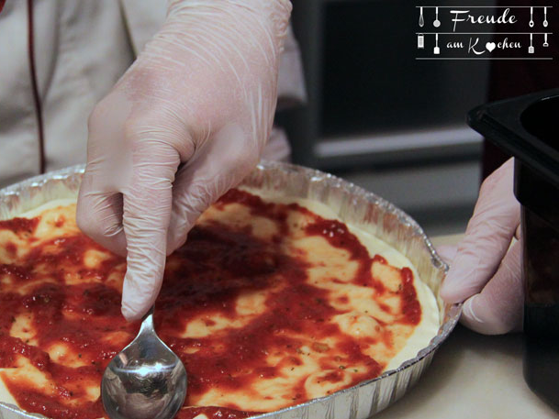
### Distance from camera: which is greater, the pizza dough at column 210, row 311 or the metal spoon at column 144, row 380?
the pizza dough

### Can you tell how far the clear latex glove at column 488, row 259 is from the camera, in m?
approximately 0.660 meters

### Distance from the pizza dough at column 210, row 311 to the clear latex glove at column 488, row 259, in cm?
approximately 15.4 centimeters

